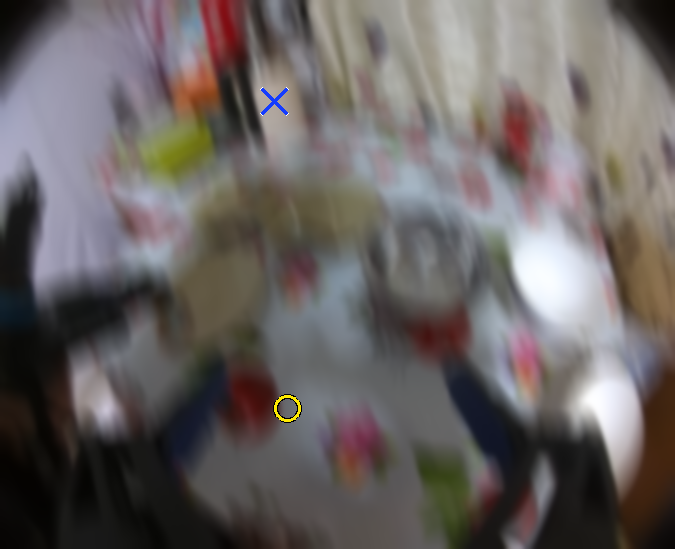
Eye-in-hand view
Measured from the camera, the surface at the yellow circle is 19.7 cm away.
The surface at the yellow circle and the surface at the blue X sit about 52.5 cm from each other.
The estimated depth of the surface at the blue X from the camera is 41.3 cm.
